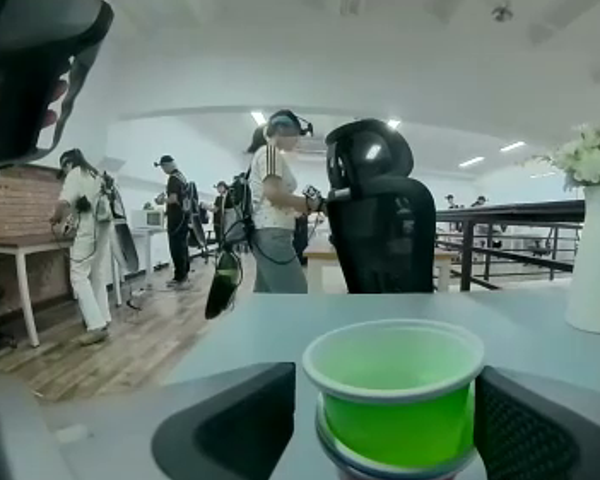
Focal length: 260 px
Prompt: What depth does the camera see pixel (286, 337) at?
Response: About 0.37 meters.

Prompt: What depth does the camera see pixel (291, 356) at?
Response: About 0.32 meters.

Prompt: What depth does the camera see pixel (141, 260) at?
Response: About 4.12 meters.

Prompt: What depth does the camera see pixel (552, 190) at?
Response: About 3.36 meters.

